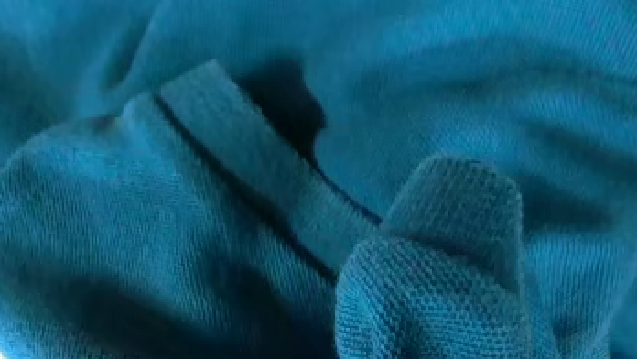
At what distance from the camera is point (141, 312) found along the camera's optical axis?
14.9 centimetres

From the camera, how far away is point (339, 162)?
15.5 centimetres

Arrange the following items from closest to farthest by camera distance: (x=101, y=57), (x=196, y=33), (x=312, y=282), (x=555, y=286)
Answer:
(x=555, y=286)
(x=312, y=282)
(x=196, y=33)
(x=101, y=57)

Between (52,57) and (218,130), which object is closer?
(218,130)

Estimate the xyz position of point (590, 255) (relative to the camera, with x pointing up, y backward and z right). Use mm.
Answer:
(-17, -122, 60)

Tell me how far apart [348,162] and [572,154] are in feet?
0.182

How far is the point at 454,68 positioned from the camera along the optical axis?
14.2 centimetres

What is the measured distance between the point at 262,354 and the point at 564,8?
10.7 cm

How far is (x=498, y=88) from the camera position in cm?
13.6

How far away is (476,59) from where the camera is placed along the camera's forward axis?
0.456 ft

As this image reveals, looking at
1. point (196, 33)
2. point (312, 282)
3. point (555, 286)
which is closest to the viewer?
point (555, 286)

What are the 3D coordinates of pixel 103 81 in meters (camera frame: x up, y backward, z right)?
(0.031, -0.203, -0.067)

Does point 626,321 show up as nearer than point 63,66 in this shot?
Yes

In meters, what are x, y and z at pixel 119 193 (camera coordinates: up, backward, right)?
(-0.004, -0.160, -0.050)

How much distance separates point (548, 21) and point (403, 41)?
1.35 inches

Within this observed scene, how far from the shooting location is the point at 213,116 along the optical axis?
0.161 meters

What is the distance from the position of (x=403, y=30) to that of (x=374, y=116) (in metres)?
0.022

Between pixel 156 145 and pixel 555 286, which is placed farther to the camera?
pixel 156 145

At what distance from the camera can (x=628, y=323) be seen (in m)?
0.180

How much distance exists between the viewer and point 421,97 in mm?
146

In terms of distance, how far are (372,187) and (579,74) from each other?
5.6 centimetres

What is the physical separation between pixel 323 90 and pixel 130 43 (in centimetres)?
7.2

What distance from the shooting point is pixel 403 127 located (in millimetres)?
146
